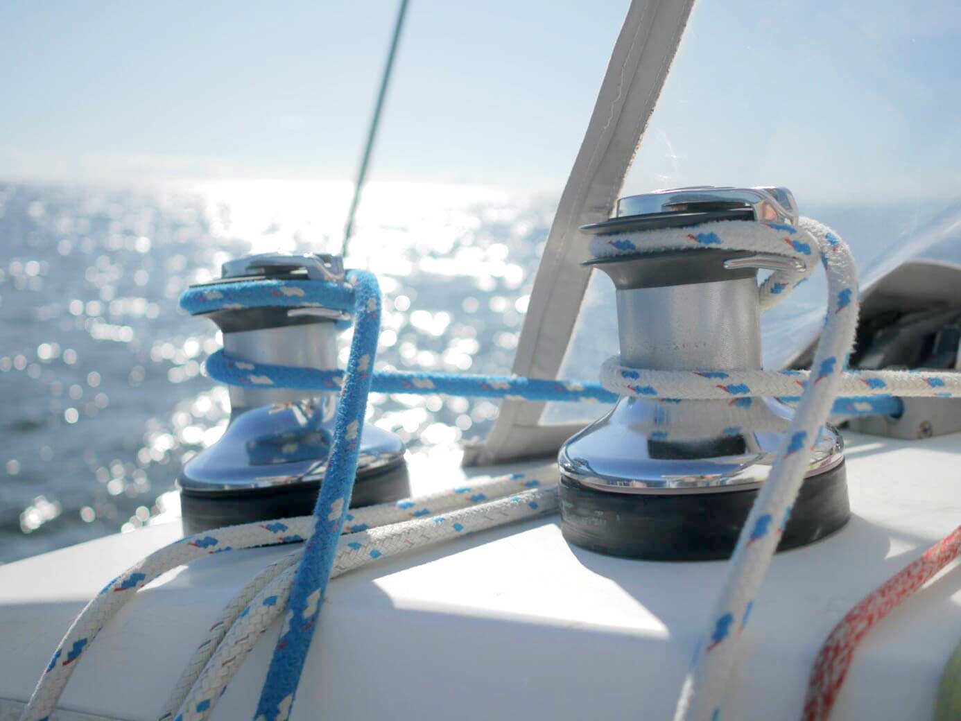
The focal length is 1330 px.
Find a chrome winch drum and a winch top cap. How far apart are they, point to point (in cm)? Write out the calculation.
Chrome winch drum: at (691, 441), depth ≈ 63.3 cm
Winch top cap: at (699, 206), depth ≈ 62.0 cm
Difference across the image ≈ 11.1 cm
Depth difference = 63.3 − 62.0 = 1.3 cm
Distance = √(difference across the image² + depth difference²) = √(11.1² + 1.3²) = 11.2 cm
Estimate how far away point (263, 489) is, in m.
0.731
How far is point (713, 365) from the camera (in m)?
0.641
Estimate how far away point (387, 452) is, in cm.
78.0
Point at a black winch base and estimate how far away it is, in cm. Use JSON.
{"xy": [693, 519], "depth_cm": 61.9}
